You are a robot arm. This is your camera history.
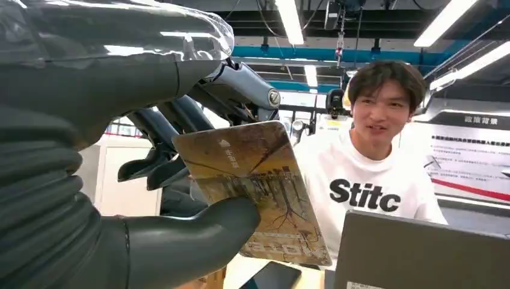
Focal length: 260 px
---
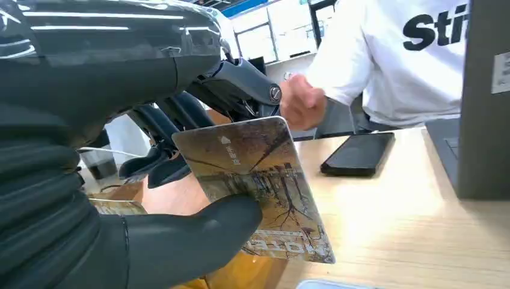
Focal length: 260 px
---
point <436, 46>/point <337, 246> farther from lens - Point <436, 46>
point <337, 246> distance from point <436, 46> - 535 mm
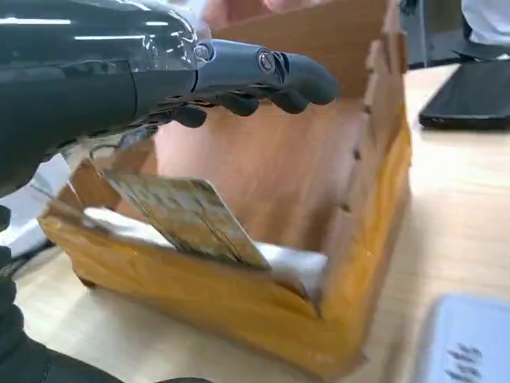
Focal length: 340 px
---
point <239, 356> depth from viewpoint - 184 mm
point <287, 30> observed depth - 212 mm
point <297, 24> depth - 207 mm
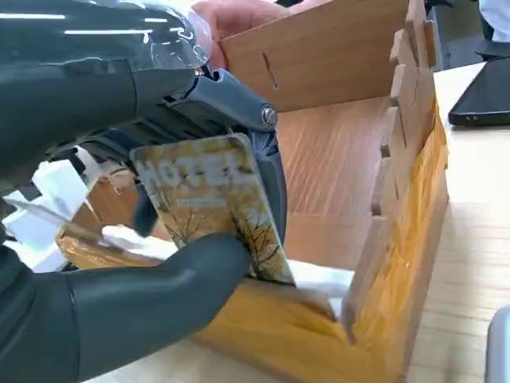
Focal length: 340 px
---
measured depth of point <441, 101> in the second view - 568 mm
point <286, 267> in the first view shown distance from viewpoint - 547 mm
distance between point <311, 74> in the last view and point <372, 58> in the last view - 39 mm
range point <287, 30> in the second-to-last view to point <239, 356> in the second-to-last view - 193 mm
